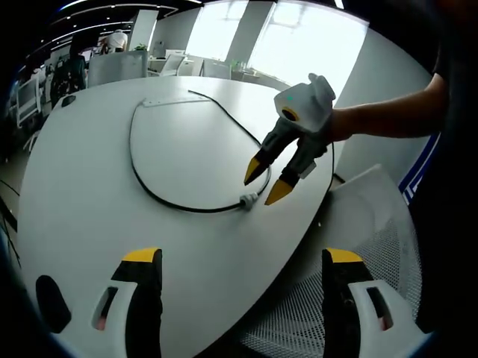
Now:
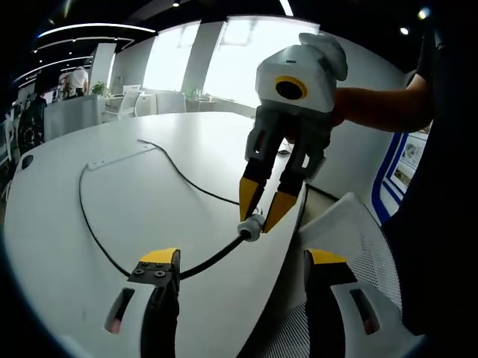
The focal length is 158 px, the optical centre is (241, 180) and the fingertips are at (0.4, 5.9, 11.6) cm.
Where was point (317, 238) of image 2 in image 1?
[346, 199]
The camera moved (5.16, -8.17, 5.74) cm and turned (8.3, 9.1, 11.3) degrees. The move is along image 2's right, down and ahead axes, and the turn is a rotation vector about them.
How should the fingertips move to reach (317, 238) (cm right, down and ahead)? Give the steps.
Same point in image 1: (346, 199)
Lens distortion: too large to triangulate
Estimated depth ≈ 30.6 cm
Right of the camera ≈ 16.9 cm
Down from the camera ≈ 12.8 cm
From the fingertips = (right, down, depth) - fingertips = (16.9, 12.8, 30.6) - (0.4, 5.9, 11.6) = (16.5, 6.9, 19.0) cm
If I closed now, would that point be between the fingertips? no
